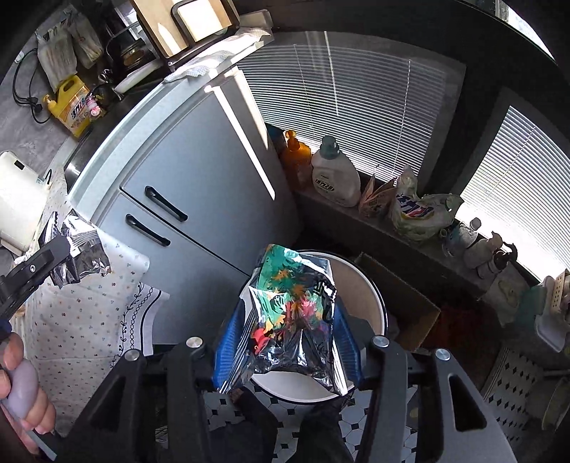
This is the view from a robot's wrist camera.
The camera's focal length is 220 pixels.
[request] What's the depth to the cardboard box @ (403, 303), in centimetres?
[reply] That's 59.2 centimetres.
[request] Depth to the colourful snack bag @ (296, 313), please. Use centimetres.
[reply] 10.3 centimetres from the camera.
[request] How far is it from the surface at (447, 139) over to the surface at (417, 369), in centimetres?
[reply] About 51.1 centimetres, straight-line.
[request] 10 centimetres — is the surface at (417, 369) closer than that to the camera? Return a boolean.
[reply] true
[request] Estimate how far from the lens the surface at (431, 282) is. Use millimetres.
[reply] Roughly 672 millimetres from the viewpoint.
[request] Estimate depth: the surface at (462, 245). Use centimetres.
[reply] The camera is 46.9 centimetres from the surface at (462, 245).
